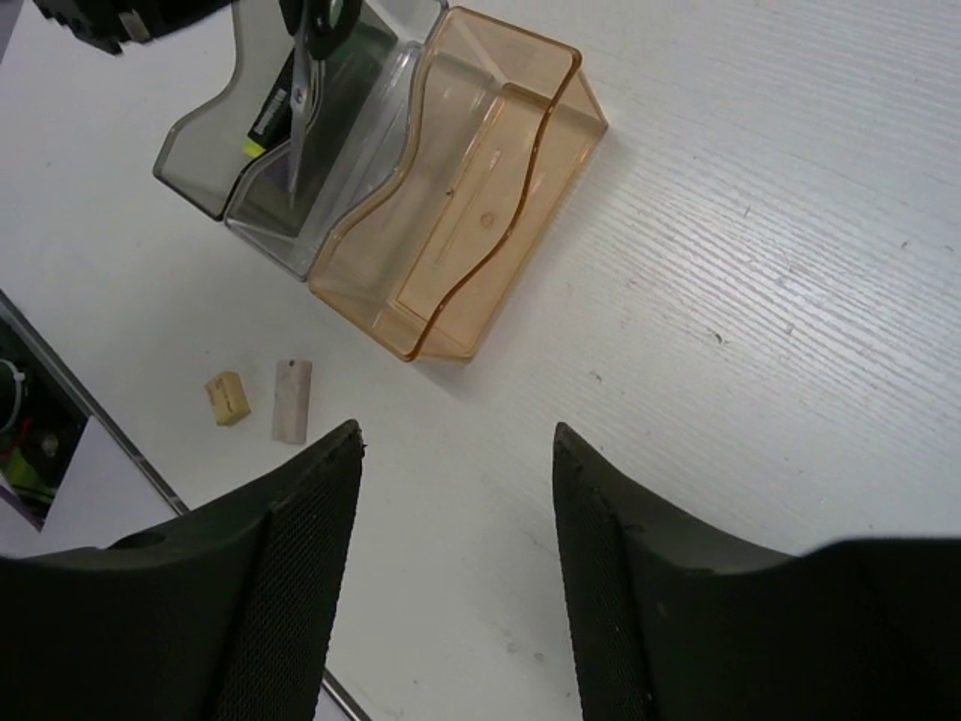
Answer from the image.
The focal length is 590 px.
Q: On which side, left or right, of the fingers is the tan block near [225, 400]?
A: Left
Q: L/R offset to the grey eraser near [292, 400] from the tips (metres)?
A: Left by 0.118 metres
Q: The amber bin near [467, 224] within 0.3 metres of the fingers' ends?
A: Yes
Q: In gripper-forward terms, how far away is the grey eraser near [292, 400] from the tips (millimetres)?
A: 144 millimetres
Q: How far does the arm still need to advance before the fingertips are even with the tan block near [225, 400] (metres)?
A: 0.158 metres
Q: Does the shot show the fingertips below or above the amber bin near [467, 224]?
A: Below
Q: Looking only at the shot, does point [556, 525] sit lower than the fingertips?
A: Yes
